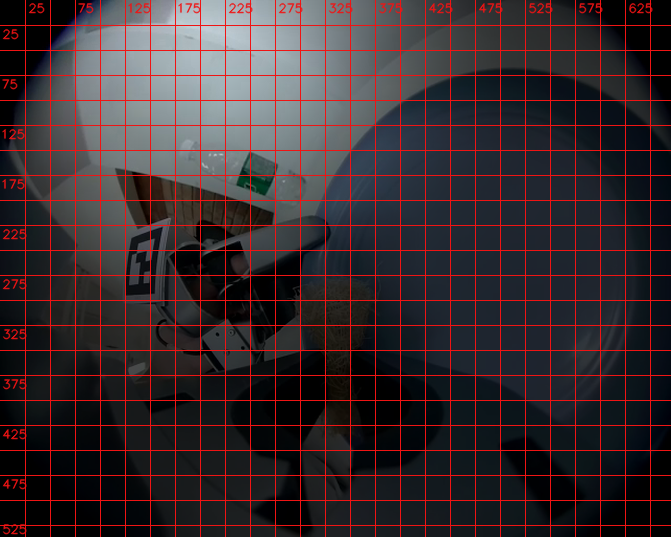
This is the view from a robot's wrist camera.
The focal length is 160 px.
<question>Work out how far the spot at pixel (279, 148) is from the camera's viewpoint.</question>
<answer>~35.0 cm</answer>
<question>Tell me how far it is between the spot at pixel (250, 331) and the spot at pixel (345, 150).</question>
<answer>~26.1 cm</answer>
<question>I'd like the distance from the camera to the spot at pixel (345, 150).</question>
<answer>~20.9 cm</answer>
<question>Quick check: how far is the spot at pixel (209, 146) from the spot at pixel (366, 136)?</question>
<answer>~26.3 cm</answer>
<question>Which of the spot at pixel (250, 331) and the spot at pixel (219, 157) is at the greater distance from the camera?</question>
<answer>the spot at pixel (219, 157)</answer>
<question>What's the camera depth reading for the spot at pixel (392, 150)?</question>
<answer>~11.4 cm</answer>
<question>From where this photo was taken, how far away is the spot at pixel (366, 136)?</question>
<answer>~11.6 cm</answer>
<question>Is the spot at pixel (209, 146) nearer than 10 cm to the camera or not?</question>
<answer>no</answer>
